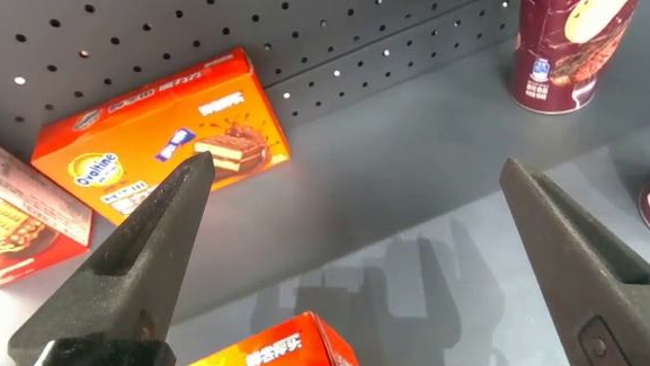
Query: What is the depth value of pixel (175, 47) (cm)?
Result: 27.7 centimetres
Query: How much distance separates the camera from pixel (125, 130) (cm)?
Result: 26.6 centimetres
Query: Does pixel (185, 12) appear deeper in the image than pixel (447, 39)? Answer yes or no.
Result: no
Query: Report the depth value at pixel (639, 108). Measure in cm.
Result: 29.5 centimetres
